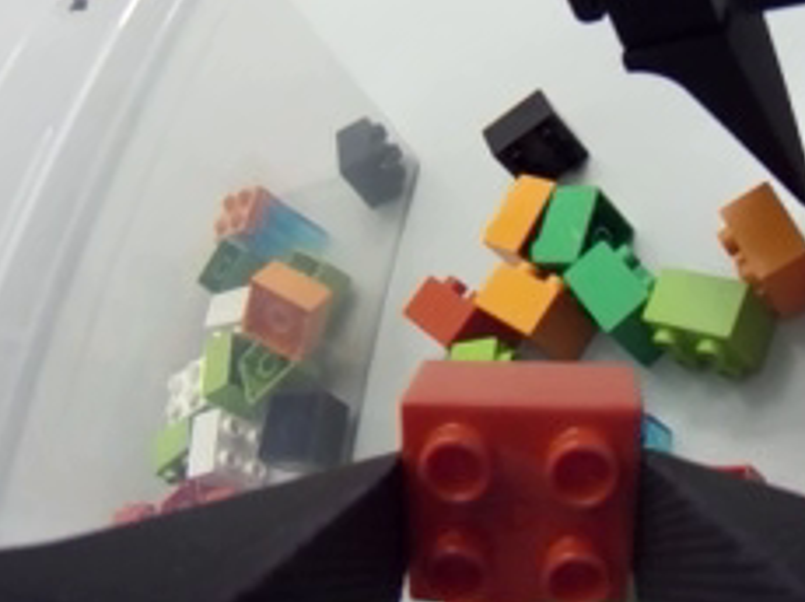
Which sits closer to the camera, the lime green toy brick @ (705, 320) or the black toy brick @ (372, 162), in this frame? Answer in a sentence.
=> That's the lime green toy brick.
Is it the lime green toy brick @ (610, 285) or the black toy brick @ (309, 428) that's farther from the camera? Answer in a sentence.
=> The black toy brick is further.
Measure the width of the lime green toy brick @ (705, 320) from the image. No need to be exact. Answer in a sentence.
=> I'd put it at 28 mm.
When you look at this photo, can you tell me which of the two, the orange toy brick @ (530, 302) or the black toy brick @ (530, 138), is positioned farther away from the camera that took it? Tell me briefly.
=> The black toy brick, I'd say.
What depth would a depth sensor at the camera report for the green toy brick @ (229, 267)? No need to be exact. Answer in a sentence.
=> It's about 279 mm away.
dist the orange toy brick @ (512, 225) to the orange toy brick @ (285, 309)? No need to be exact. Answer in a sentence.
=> It comes to 96 mm.
